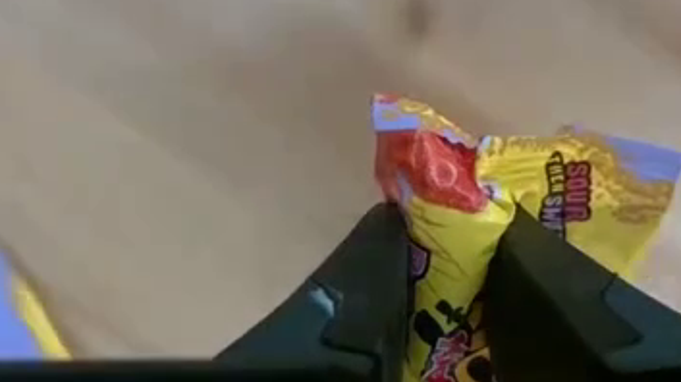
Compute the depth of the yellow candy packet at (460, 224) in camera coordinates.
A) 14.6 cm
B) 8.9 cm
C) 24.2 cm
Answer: B) 8.9 cm
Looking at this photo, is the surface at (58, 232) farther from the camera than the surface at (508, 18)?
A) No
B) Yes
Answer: B) Yes
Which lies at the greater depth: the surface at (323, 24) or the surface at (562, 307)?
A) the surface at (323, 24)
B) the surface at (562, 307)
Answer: A) the surface at (323, 24)
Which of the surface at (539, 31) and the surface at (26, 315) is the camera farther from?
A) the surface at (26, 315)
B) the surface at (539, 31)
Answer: A) the surface at (26, 315)
